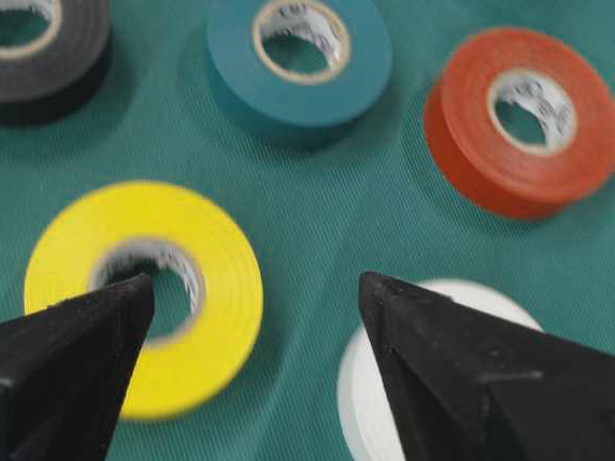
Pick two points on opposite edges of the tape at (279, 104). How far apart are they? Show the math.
Actual span ≈ 6.8 cm
Edges: (210, 73), (389, 73)
Span in pixels = 389 − 210 = 179 px
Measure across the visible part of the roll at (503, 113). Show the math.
Actual span ≈ 7.3 cm
Edges: (442, 76), (608, 177)
Span in pixels = √((608 − 442)² + (177 − 76)²) = 194 px
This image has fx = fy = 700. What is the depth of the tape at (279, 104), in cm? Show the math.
Distance = focal length × actual span ÷ span in pixels = 700 × 6.8 ÷ 179 = 26.6 cm
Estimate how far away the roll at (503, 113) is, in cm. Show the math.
Distance = focal length × actual span ÷ span in pixels = 700 × 7.3 ÷ 194 = 26.3 cm
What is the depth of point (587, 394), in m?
0.083
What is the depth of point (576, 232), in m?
0.275
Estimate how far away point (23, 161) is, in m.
0.246
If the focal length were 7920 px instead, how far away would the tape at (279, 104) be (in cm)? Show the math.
Distance = focal length × actual span ÷ span in pixels = 7920 × 6.8 ÷ 179 = 300.9 cm
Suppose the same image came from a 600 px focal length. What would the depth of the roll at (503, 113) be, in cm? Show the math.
Distance = focal length × actual span ÷ span in pixels = 600 × 7.3 ÷ 194 = 22.6 cm
